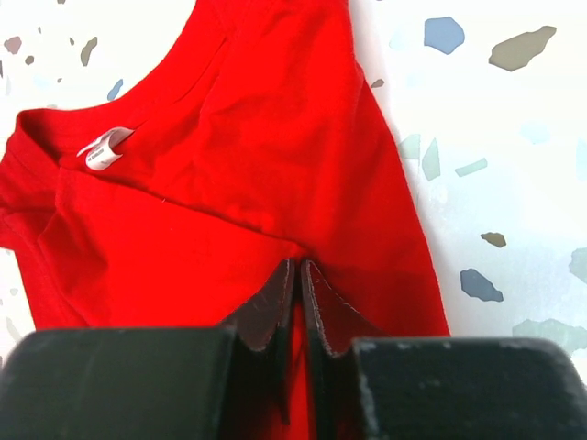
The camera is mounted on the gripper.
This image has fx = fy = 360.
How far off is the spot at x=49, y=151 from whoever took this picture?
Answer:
Close to 0.223 m.
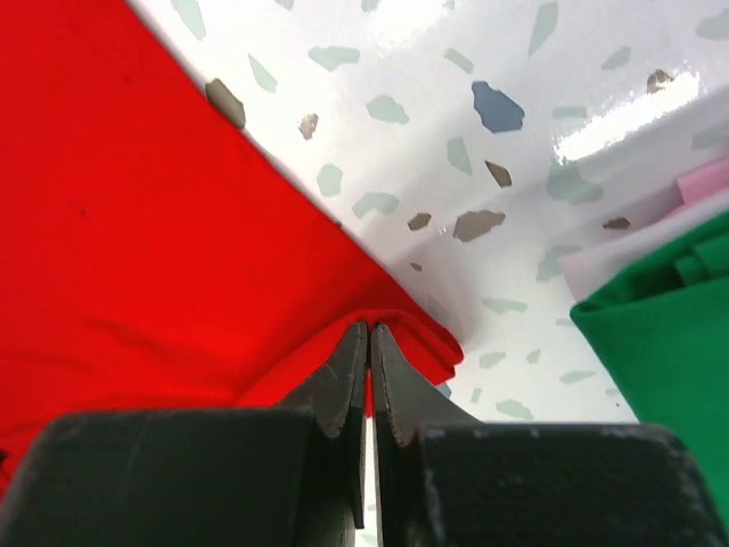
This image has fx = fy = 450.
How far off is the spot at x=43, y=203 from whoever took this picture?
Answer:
Close to 0.221 m.
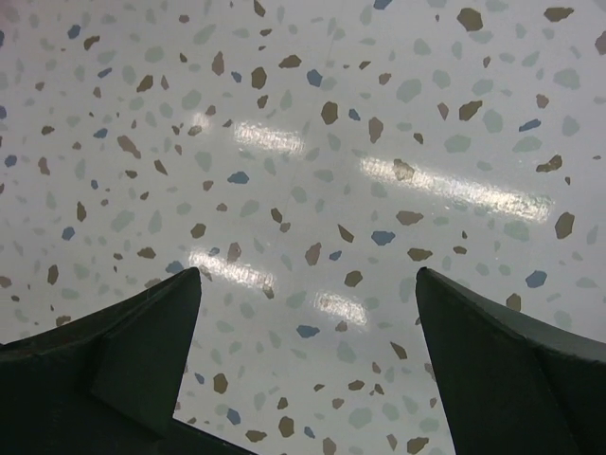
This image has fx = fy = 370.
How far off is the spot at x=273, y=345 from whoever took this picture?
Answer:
Close to 0.327 m.
